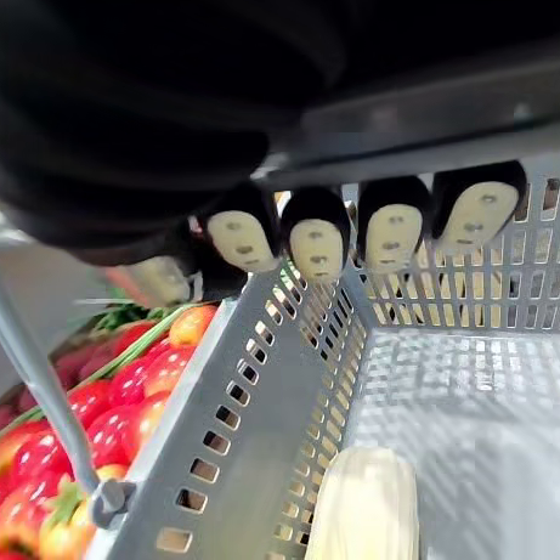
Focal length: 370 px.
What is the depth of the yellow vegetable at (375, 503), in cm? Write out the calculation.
Actual span ≈ 6.7 cm
Opposite edges: (317, 503), (416, 503)
Span in pixels = 416 - 317 = 99 px
Depth = focal length * actual span / span in pixels = 370 * 6.7 / 99 = 25.0 cm
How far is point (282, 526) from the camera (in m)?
0.247
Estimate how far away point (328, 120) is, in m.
0.067
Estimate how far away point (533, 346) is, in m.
0.334
